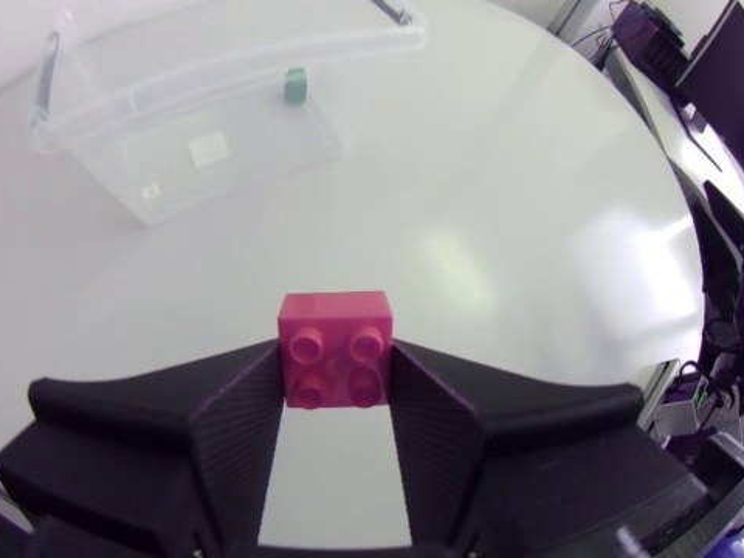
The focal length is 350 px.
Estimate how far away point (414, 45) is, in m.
0.214
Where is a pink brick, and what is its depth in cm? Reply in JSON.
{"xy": [337, 349], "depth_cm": 9.3}
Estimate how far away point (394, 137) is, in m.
0.396
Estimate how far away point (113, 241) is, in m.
0.297
